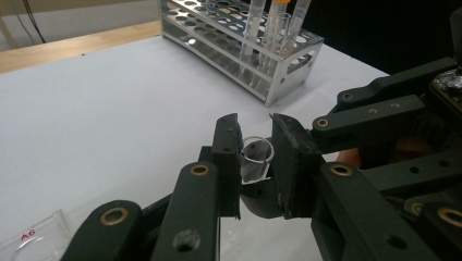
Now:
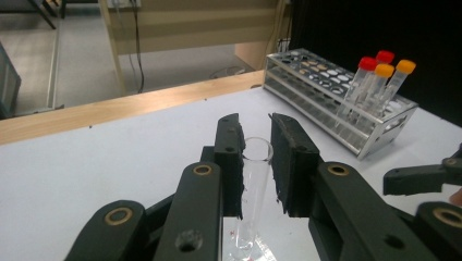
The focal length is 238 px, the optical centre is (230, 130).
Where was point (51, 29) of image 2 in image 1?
out of view
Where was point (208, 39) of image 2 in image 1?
out of view
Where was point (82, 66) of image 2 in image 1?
out of view
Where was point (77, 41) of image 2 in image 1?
out of view
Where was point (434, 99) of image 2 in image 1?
[352, 44]
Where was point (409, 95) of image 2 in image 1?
[331, 42]
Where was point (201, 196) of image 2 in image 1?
on the gripper
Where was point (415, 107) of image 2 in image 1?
[321, 41]
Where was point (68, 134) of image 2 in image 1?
out of view
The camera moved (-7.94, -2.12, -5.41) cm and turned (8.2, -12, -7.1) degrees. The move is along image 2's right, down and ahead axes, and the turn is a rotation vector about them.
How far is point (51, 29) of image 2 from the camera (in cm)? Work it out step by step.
Match in image 1: out of view, so can't triangulate
Depth by eye ~ 266.0 cm
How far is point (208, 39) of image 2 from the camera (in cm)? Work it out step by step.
Match in image 1: out of view, so can't triangulate
Depth by eye ~ 161.1 cm
